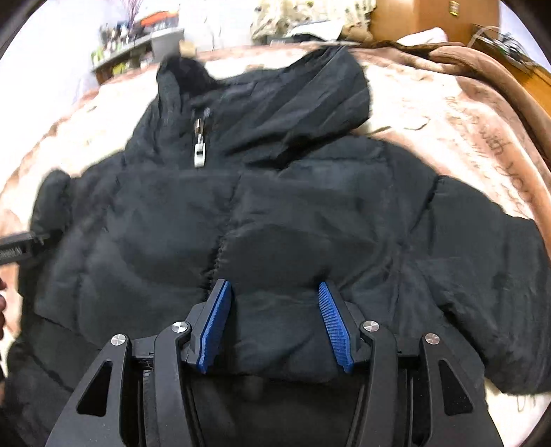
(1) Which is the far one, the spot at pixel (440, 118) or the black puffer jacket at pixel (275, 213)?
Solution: spot at pixel (440, 118)
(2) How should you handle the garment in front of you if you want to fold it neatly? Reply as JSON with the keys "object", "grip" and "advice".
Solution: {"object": "black jacket", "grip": "gentle pinch on the fabric, away from the zip", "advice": "Spread it flat first, fold the sleeves in, then fold the body over without snagging the shiny fabric."}
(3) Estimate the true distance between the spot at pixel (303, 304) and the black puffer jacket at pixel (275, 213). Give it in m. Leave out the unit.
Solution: 0.054
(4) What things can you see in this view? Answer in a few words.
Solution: Black jacket, patterned cloth, blue-tipped gripper fingers, background clutter
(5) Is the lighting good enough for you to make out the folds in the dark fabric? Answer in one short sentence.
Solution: Yes, the scene is bright enough that highlights show the folds in the shiny dark fabric.
